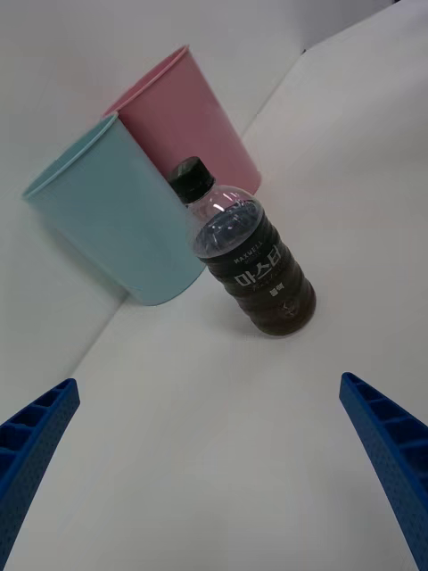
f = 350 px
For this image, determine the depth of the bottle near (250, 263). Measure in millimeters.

It's 280 mm away.

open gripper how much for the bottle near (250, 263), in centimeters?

My estimate is 6.5 cm.

